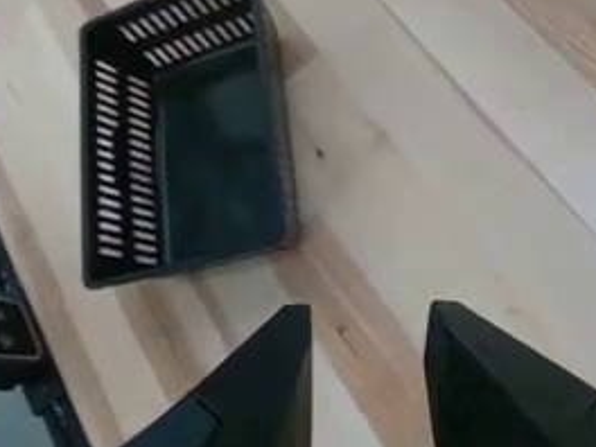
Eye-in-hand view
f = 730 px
How far does the spot at (520, 260) lie from the point of view of this shot?
0.333 metres
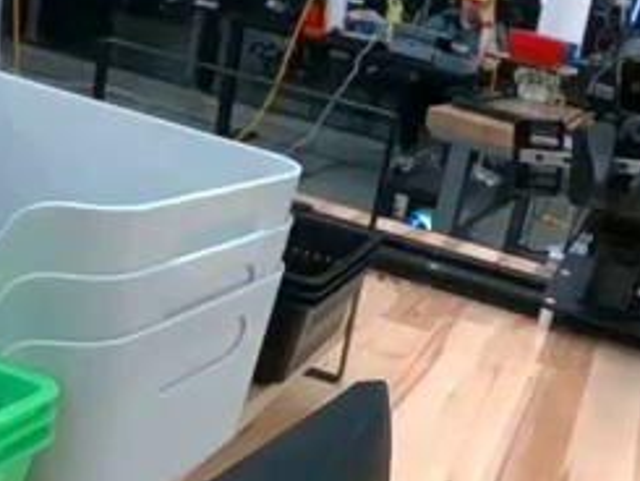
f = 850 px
How far does the spot at (495, 278) lie from the point of view of this shot?
0.817 metres
